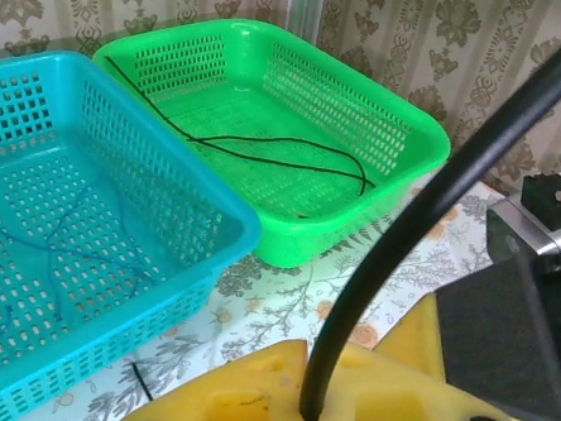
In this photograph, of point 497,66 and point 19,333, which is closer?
point 19,333

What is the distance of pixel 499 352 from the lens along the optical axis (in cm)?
14.5

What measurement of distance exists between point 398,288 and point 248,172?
219 mm

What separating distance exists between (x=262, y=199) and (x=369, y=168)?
14.5 cm

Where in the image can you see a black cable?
[274, 143]

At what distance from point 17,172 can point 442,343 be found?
1.686ft

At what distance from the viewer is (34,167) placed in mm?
546

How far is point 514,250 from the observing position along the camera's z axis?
0.709 feet

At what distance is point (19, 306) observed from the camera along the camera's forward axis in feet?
1.389

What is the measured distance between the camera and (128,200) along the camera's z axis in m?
0.511

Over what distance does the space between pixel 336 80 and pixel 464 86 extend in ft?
0.618

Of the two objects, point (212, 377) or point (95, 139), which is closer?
point (212, 377)

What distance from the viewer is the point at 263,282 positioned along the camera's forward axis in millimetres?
473

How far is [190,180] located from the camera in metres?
0.423

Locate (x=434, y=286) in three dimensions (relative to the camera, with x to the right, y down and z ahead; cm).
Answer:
(15.5, 7.6, 49.3)

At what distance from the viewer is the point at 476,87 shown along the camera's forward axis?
2.118 feet

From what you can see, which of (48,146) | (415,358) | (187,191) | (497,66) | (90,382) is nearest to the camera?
(415,358)

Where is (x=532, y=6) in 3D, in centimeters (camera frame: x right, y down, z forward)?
(29.7, -23.9, 55.0)
